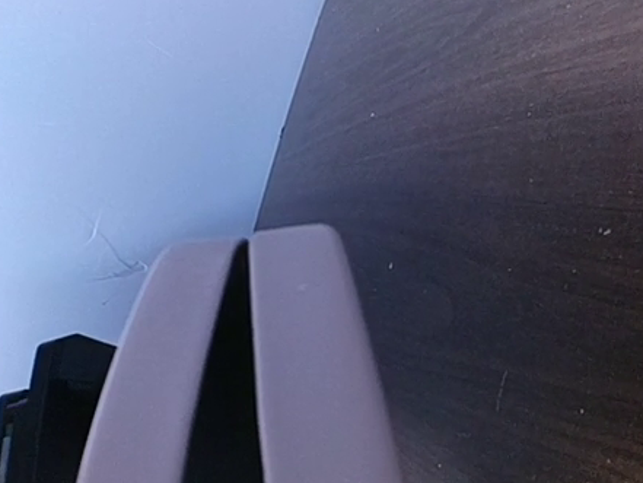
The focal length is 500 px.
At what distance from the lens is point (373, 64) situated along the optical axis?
0.43 meters

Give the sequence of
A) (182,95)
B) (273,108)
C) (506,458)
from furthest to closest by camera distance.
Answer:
(273,108) → (182,95) → (506,458)

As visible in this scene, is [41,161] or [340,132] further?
[41,161]

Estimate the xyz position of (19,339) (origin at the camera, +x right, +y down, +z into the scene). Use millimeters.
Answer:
(-417, 125, 586)

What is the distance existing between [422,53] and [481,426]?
0.903 feet

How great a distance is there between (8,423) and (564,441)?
0.20m

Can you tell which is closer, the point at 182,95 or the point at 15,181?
the point at 15,181

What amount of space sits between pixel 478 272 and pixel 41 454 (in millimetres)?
206

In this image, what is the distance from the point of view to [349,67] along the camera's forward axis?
1.625 feet

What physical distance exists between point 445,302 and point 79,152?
0.56 meters

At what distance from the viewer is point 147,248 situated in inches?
25.81

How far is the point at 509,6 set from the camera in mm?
269

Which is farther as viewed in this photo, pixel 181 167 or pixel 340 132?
pixel 181 167

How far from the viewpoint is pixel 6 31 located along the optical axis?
56.3 centimetres

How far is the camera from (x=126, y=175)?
0.64 m

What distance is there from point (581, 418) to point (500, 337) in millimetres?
59

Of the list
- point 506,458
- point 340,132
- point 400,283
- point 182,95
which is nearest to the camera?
point 506,458

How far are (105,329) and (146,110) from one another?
1.003ft

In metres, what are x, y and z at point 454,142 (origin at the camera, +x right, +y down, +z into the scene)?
(0.079, -0.061, 0.288)

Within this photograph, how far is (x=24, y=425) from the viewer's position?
0.13 m

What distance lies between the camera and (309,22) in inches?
28.89

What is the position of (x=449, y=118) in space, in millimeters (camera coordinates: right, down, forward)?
(80, -78, 299)

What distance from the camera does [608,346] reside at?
6.24 inches
